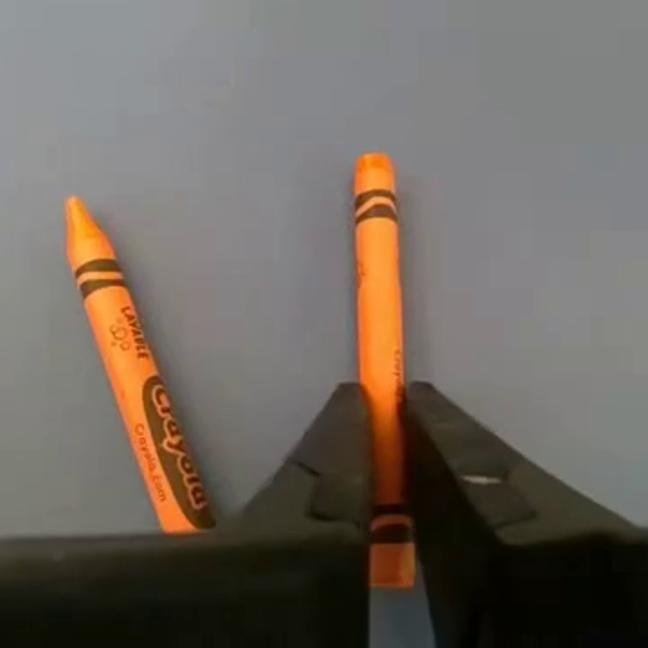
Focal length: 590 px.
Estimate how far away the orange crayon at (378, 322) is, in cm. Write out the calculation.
Actual size: about 7.8 cm
Endpoints: (370, 155), (393, 589)
Apparent size = sqrt((393 - 370)^2 + (589 - 155)^2) = 435 px
Depth = focal length * actual size / apparent size = 590 * 7.8 / 435 = 10.6 cm
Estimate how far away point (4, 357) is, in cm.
10.8
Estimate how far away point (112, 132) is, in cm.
12.3
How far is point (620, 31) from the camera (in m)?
0.133
